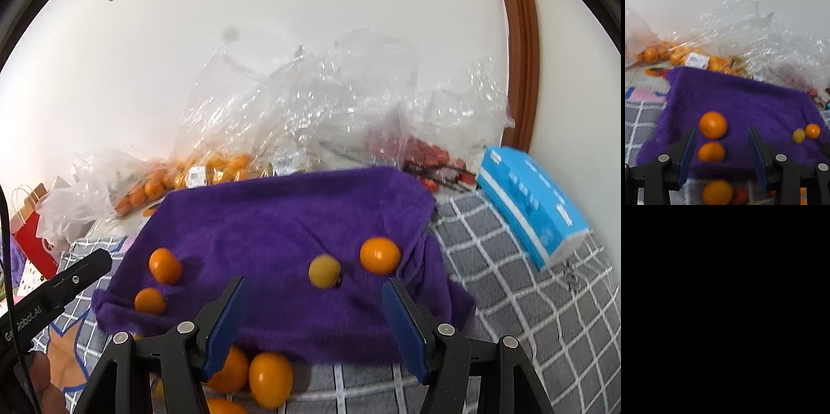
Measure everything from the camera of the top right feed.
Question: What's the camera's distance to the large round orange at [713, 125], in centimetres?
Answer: 19.6 centimetres

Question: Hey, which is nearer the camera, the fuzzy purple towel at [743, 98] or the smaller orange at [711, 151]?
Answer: the smaller orange

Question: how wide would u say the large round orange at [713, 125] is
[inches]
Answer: 1.6 inches

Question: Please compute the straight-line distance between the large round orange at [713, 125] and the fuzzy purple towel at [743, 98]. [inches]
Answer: 5.2 inches

